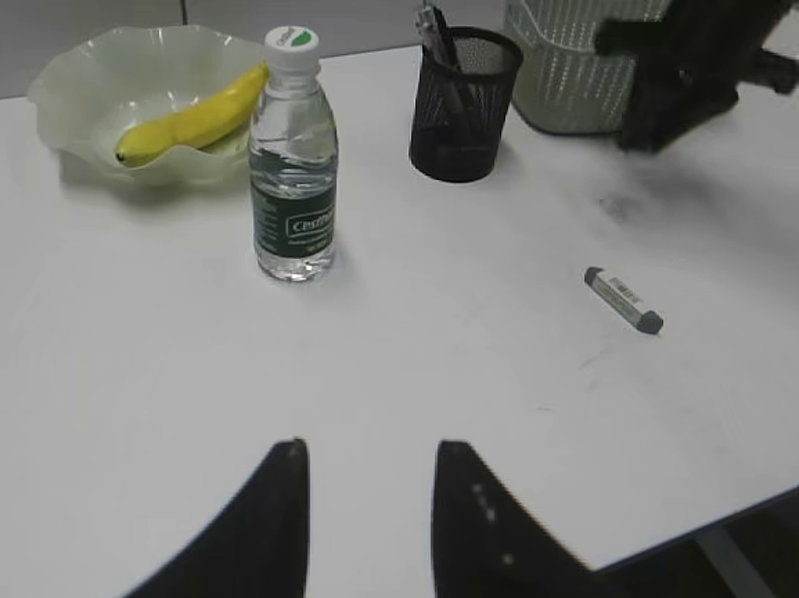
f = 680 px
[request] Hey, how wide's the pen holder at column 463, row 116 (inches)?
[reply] 2.9 in or so.
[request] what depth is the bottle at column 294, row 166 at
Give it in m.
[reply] Maybe 0.426 m.
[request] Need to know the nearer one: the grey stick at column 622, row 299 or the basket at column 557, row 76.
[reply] The grey stick, I think.
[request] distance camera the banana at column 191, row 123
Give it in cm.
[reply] Estimated at 56.1 cm.
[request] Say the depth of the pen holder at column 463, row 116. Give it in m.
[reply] The camera is 0.546 m from the pen holder at column 463, row 116.
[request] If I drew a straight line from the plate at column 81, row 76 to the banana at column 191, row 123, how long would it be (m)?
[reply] ~0.117 m
